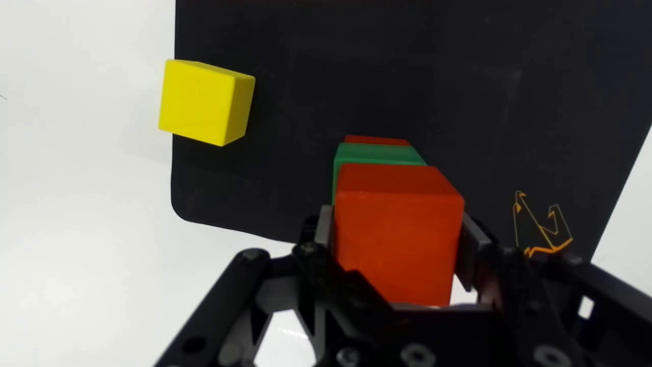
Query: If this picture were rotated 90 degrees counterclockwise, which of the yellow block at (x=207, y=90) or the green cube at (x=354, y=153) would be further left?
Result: The yellow block
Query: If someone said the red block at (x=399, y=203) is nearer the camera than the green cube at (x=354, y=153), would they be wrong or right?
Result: Right
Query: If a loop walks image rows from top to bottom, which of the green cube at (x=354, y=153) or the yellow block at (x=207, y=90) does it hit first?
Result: The yellow block
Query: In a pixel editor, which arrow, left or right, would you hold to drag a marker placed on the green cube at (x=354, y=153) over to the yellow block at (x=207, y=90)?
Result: Left
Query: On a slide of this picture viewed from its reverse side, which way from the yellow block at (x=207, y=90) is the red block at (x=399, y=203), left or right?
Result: Left
